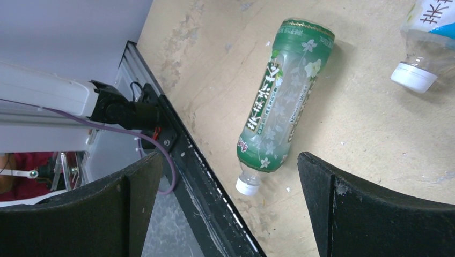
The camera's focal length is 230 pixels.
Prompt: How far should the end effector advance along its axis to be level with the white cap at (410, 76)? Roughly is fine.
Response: The white cap at (410, 76): 8 centimeters.

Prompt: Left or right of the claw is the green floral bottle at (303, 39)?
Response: Right.

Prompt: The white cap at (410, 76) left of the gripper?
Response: no

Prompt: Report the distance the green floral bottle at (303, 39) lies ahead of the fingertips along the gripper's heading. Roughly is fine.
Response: That'd be 14 centimeters.

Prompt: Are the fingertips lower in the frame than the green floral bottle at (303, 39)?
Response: Yes.

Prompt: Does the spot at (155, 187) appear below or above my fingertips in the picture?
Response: The spot at (155, 187) appears below the fingertips in the picture.

